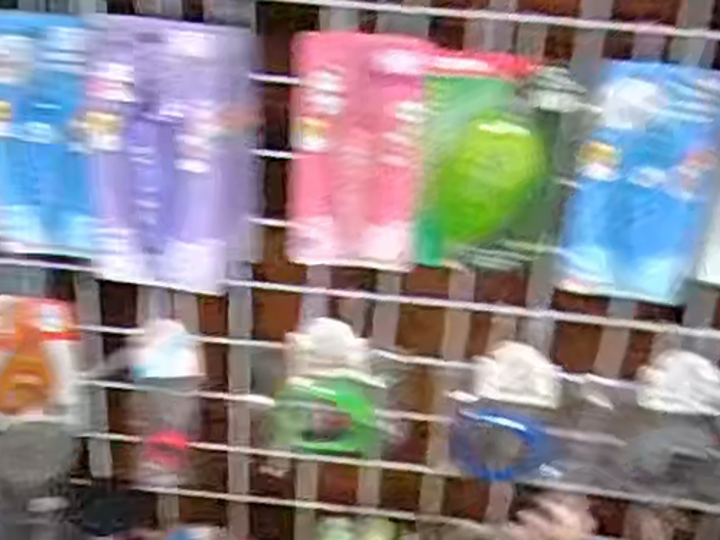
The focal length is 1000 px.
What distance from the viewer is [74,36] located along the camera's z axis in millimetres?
559

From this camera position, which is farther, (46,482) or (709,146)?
(46,482)

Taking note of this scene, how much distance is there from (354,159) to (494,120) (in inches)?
3.48

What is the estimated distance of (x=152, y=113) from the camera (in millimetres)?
541

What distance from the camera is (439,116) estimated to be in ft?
1.99

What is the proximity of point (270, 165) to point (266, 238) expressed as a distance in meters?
0.06

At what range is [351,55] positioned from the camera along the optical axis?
59.0 cm

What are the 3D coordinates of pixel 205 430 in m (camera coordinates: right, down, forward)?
(-0.114, 0.119, 0.738)

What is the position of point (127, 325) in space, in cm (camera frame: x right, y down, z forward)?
(-16.4, 3.9, 70.1)

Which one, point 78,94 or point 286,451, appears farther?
point 286,451

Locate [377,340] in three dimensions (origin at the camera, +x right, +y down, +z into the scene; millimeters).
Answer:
(12, 48, 689)

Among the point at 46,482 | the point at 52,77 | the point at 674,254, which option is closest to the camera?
the point at 52,77

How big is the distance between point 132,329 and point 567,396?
0.31 meters

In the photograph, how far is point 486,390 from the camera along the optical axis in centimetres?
69.8

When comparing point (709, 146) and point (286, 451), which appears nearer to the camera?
point (709, 146)

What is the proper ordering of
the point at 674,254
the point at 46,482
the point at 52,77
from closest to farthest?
the point at 52,77 → the point at 674,254 → the point at 46,482

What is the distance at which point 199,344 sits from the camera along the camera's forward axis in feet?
2.32

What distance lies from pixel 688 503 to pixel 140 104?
1.594 feet

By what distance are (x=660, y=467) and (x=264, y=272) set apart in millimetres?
315

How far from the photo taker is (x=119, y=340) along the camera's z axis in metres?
0.71

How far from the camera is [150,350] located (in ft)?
2.30

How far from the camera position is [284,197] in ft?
2.08

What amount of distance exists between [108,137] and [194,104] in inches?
2.14
